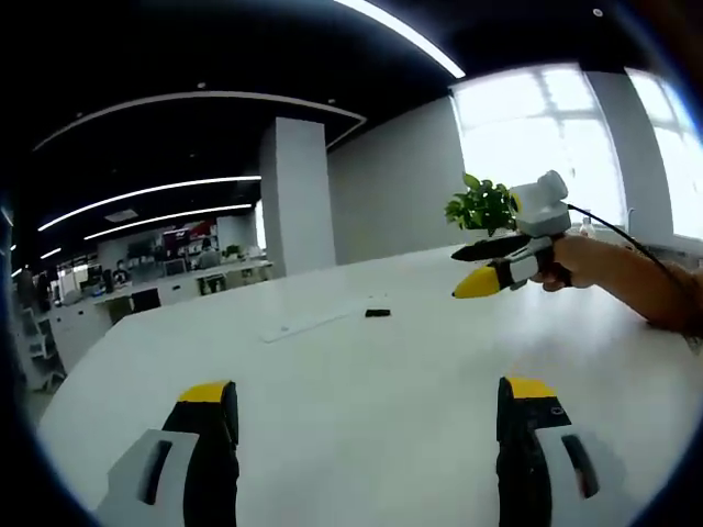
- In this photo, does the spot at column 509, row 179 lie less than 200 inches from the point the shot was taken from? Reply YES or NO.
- YES
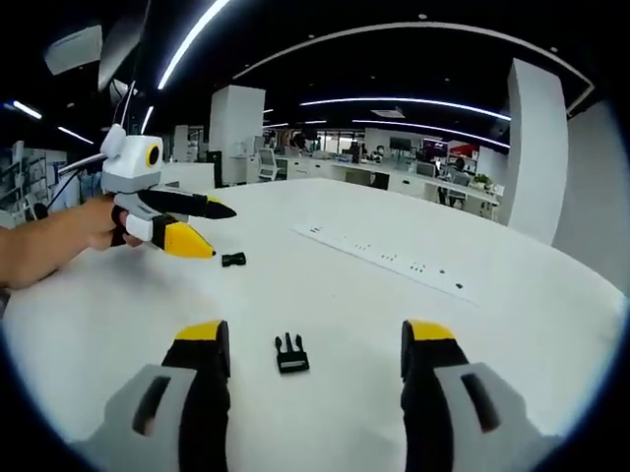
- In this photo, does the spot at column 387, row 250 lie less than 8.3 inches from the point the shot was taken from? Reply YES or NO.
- NO
